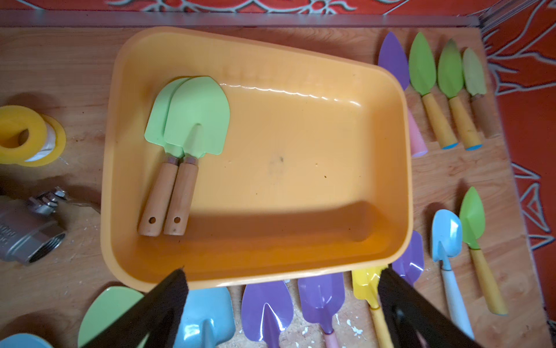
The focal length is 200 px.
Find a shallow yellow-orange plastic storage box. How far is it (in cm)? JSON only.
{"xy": [300, 168], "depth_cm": 30.1}
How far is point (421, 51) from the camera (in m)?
0.387
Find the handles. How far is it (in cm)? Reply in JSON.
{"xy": [180, 196], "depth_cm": 22.7}
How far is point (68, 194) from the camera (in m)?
0.222
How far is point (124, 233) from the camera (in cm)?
19.2
